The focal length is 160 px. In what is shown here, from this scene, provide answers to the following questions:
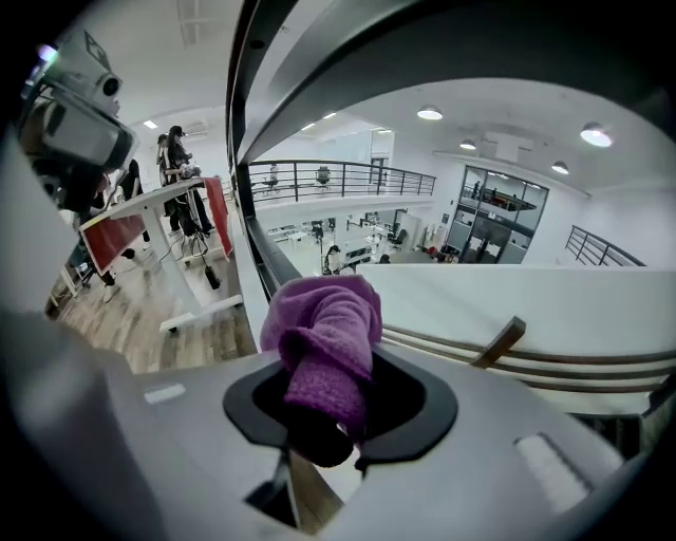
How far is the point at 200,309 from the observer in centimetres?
71.7

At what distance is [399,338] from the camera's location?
6.875 feet

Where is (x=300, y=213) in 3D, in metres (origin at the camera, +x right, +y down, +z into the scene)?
(-0.873, -1.104, 3.193)

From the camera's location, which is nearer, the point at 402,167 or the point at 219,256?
the point at 219,256

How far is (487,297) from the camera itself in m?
1.11

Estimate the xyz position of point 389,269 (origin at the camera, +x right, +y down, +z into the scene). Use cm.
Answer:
(63.7, 4.8, 209.4)

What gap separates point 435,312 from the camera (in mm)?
1625

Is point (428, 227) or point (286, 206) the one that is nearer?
point (286, 206)

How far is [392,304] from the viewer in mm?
2195

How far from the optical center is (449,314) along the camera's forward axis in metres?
1.48

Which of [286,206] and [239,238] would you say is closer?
[239,238]

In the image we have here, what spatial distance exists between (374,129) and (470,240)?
581.3 cm

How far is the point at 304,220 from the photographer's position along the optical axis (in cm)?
335.0

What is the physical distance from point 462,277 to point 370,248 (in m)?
4.27

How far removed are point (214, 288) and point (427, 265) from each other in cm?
182.0

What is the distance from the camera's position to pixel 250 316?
30.21 inches

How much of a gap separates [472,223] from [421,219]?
228.4 cm
